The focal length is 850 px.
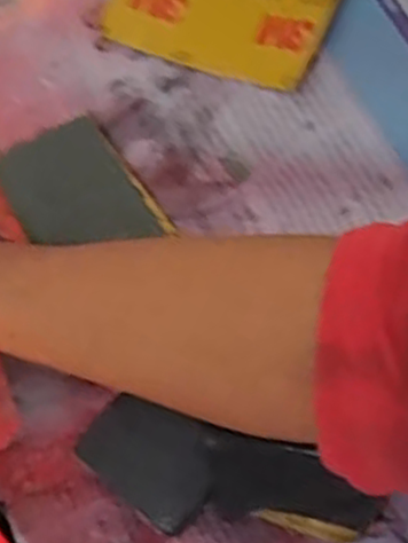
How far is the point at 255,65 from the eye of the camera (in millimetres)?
467

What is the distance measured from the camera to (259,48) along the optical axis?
0.468 meters

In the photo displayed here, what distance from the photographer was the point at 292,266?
0.329 meters

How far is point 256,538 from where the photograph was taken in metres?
0.412

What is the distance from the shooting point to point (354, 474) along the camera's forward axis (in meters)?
0.324

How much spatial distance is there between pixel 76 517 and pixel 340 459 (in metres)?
0.161

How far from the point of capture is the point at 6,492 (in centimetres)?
43.0

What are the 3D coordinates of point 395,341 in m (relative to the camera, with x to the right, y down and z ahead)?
(0.064, 0.023, 0.289)

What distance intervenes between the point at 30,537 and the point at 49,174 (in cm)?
19.8

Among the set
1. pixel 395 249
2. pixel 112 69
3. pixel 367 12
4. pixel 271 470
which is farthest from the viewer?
pixel 112 69

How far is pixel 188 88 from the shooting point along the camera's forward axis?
0.482 meters

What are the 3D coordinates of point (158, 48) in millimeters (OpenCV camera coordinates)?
(-27, -132, 495)

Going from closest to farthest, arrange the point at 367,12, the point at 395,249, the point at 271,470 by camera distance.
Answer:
the point at 395,249
the point at 271,470
the point at 367,12

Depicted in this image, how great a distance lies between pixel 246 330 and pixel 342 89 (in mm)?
177

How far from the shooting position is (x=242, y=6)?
48.3 cm

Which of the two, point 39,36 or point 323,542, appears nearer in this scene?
point 323,542

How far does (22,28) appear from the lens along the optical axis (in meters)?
0.540

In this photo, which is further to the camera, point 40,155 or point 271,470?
point 40,155

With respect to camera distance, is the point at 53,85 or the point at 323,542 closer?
the point at 323,542

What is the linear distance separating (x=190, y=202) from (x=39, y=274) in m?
0.121

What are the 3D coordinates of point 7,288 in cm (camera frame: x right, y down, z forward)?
(-8.7, 0.7, 37.4)

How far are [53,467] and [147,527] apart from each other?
2.24 inches

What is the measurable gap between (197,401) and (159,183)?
0.168 m
